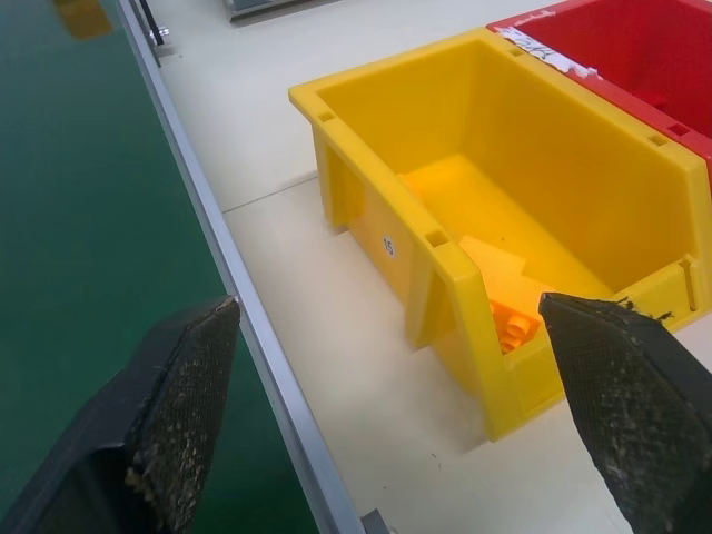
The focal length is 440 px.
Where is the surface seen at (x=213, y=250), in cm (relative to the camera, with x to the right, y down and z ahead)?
(-5.5, -0.7, 16.9)

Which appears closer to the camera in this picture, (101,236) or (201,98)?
(101,236)

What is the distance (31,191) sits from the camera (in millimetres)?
197

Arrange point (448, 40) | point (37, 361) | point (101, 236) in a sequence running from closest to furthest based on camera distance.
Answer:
point (37, 361)
point (101, 236)
point (448, 40)

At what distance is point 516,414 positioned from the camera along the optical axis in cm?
16.1

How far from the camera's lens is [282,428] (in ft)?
0.411

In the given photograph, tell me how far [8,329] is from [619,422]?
0.184 metres

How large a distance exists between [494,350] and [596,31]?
0.769 feet

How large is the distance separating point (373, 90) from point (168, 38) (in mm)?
309

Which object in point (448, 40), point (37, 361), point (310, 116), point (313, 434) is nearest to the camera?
point (313, 434)

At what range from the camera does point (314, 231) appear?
265mm

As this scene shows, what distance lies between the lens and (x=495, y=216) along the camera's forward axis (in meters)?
0.259

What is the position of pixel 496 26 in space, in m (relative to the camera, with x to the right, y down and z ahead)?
(0.079, -0.137, 0.245)

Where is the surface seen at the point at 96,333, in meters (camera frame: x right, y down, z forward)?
(-0.089, 0.022, 0.150)

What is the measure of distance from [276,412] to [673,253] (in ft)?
0.566

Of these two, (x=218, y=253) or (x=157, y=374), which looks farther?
(x=218, y=253)

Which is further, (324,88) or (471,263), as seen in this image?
(324,88)

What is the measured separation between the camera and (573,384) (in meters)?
0.089

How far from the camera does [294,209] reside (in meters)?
0.277

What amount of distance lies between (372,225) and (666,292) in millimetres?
129

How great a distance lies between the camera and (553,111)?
212 mm

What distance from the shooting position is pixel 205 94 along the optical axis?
0.365m

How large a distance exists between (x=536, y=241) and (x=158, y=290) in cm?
19.4
